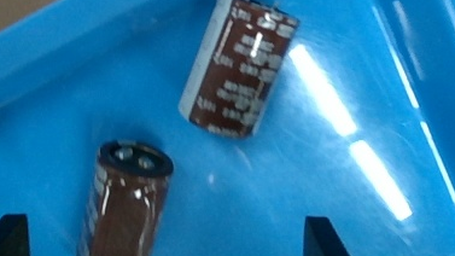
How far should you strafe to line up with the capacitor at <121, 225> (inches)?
0.6 in to the left.
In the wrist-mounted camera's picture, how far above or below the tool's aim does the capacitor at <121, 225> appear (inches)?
0.2 in up.
